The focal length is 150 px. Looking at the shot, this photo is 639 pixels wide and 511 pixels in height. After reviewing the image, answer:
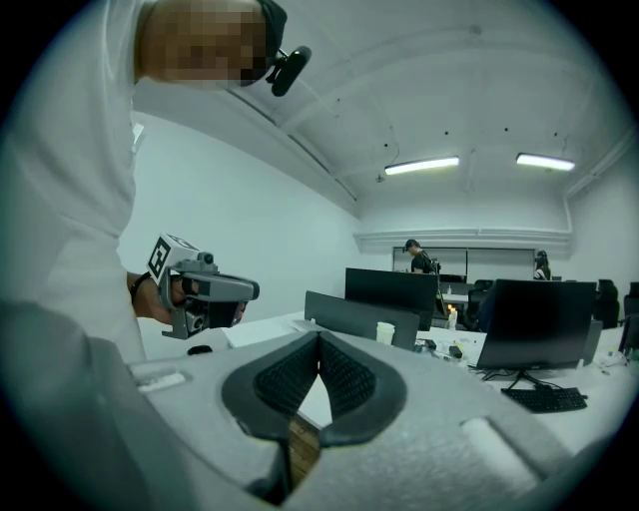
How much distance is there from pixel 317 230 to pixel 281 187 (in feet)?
3.169

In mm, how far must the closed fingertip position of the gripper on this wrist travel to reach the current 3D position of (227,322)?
195

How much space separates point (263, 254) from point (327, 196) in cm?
195.5

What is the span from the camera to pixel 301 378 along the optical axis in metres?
0.083

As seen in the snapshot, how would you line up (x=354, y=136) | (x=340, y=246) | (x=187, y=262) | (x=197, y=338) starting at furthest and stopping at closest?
(x=340, y=246), (x=354, y=136), (x=197, y=338), (x=187, y=262)

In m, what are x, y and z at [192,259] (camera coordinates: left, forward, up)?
(0.220, 0.212, -0.010)

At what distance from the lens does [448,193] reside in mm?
2782

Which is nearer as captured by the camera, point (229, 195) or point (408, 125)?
point (229, 195)

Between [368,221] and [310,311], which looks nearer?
[310,311]

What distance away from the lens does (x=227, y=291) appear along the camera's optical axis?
0.180 m

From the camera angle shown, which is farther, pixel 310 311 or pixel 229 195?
pixel 229 195

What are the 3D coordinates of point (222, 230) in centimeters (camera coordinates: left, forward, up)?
(102.9, 139.7, 25.1)

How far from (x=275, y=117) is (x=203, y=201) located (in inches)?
75.01

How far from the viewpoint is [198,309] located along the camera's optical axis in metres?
0.199

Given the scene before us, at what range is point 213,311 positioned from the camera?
0.207 meters

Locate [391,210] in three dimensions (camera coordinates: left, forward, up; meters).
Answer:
(-1.872, 3.650, 1.156)

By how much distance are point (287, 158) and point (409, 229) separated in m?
3.105

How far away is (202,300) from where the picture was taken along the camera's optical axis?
8.03 inches

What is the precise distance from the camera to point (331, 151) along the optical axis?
2.740m

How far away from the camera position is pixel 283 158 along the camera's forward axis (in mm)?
2100

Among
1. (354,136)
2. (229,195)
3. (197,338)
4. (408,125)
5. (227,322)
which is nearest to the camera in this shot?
(227,322)

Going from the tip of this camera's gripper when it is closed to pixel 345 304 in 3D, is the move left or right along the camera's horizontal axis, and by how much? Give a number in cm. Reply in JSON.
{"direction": "right", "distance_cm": 17.2}

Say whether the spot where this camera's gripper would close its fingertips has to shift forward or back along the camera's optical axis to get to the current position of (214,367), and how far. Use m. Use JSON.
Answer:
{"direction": "back", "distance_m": 0.061}

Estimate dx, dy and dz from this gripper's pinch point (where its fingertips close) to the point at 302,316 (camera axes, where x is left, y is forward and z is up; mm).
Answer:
(156, 1145, -498)

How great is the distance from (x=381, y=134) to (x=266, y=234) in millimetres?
2550

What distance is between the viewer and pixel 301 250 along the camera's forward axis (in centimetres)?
231.0

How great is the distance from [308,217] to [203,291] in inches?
94.41
